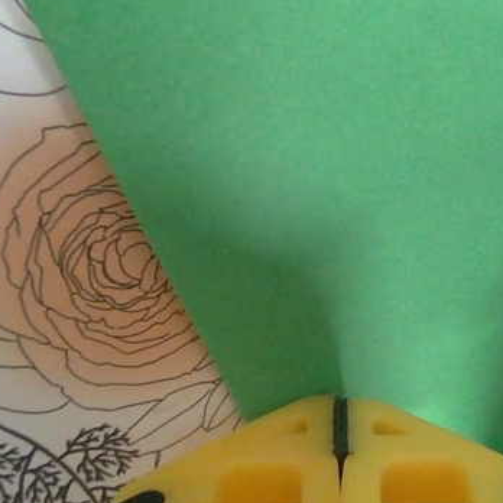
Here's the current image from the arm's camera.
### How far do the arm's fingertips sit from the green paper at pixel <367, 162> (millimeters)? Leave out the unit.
44

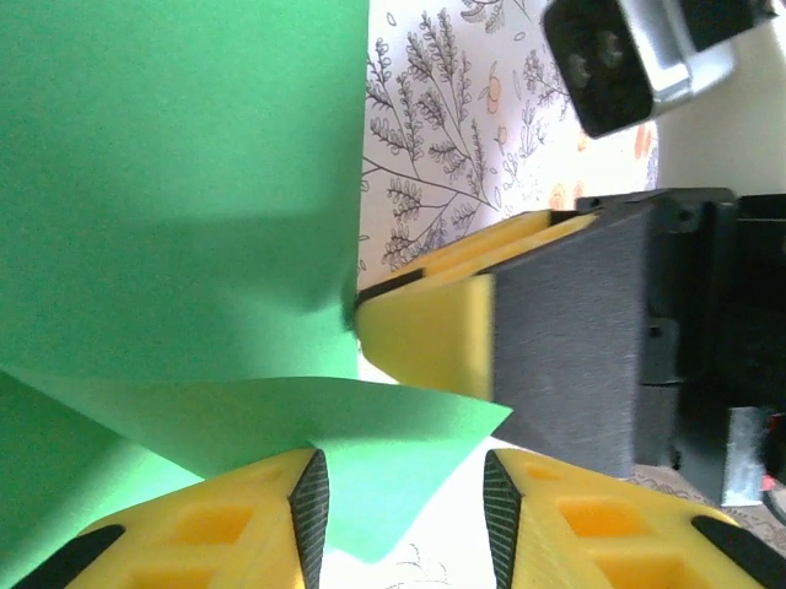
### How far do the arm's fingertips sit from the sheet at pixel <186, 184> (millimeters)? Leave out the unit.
70

